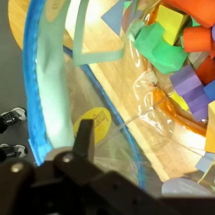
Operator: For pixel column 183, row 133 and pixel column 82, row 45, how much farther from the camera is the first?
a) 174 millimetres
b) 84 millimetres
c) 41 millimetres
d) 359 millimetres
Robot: a
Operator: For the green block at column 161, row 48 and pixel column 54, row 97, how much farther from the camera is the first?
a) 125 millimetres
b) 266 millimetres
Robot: a
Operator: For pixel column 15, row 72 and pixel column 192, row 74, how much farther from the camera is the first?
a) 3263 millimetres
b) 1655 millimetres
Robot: b
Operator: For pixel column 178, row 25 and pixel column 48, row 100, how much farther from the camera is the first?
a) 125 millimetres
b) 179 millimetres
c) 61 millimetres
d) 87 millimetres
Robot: d
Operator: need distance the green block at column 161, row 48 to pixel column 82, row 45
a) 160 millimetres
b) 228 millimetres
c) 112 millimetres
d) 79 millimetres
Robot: a
